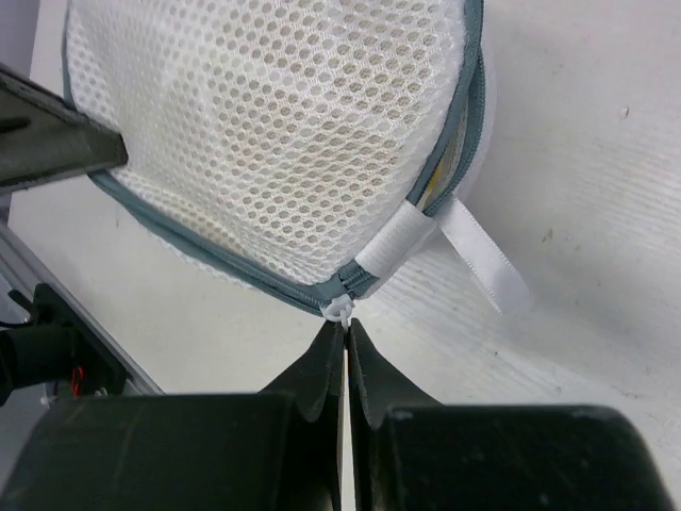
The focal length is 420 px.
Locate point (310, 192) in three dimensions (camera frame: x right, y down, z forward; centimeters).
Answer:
(-1.2, -2.1, 12.4)

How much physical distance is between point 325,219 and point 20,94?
13.3 centimetres

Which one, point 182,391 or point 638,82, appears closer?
point 638,82

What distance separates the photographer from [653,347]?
18.8 cm

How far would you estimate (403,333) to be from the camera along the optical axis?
25.6cm

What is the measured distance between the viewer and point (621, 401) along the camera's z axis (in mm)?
195

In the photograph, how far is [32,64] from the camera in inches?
20.65

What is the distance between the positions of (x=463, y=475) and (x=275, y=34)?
0.119 m

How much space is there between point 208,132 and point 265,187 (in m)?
0.026

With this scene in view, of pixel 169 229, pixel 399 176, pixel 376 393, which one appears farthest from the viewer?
pixel 169 229

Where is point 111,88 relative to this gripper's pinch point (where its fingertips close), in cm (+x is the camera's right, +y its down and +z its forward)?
(-8.8, -8.3, 0.6)

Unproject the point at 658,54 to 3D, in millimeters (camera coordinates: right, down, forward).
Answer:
(137, -92, 183)

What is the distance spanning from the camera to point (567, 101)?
7.97 inches

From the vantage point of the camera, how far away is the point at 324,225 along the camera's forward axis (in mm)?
126

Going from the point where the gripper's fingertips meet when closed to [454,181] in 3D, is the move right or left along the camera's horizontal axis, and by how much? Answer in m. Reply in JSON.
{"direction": "right", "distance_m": 0.033}

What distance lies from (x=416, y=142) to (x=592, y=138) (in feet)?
0.432

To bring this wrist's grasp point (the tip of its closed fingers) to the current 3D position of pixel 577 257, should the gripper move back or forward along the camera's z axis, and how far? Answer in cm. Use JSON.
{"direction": "forward", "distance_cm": 5.4}

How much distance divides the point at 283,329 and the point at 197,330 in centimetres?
10.0

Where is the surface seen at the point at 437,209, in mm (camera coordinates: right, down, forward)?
(27, -16, 128)

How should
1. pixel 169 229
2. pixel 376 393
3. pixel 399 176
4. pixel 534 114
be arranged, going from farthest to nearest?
pixel 534 114 → pixel 169 229 → pixel 399 176 → pixel 376 393

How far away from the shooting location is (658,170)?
0.184m

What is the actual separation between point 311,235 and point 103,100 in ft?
0.344

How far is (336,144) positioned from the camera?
11.8 cm

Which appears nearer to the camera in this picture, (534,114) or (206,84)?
(206,84)

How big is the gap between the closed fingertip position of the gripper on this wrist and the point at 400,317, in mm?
114

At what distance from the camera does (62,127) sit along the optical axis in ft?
0.535

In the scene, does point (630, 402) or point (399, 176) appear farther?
point (630, 402)
